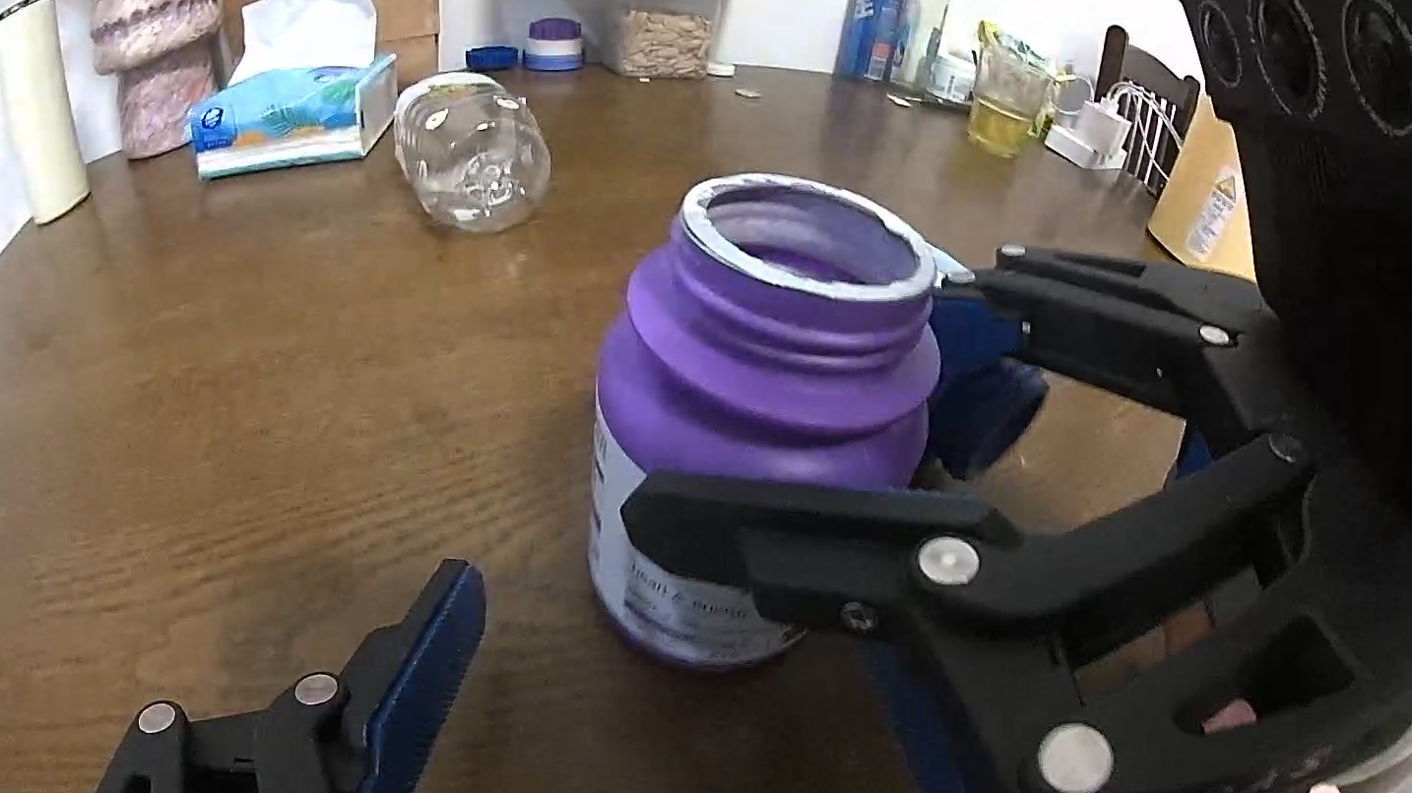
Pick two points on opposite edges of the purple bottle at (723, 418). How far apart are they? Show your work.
Actual size ≈ 5.7 cm
Opposite edges: (596, 394), (920, 456)
Size in pixels = √((920 − 596)² + (456 − 394)²) = 330 px
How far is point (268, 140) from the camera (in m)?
0.304
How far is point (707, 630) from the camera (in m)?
0.117
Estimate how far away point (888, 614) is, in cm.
6.7
